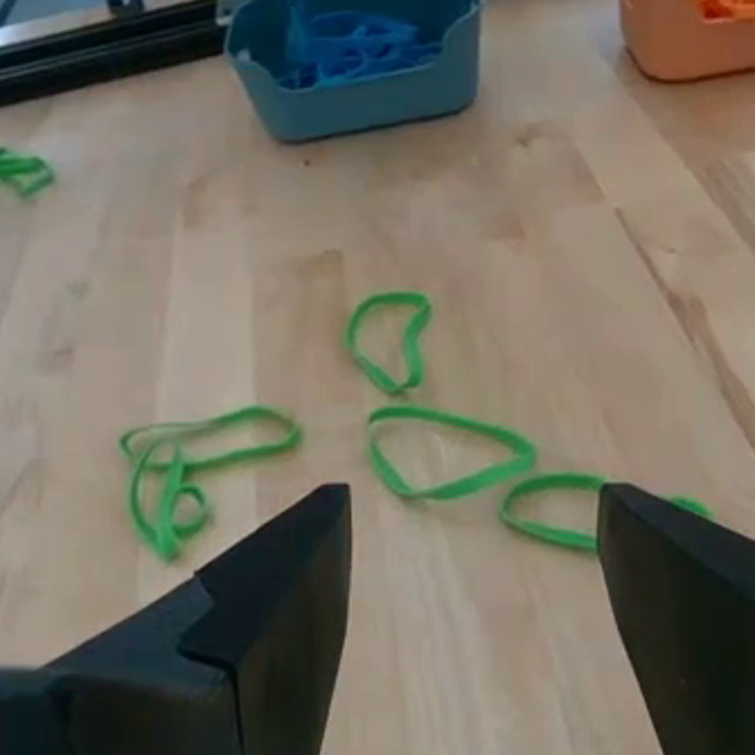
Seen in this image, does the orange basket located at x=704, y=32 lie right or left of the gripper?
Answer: right
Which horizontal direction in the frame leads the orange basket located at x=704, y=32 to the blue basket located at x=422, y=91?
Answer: left
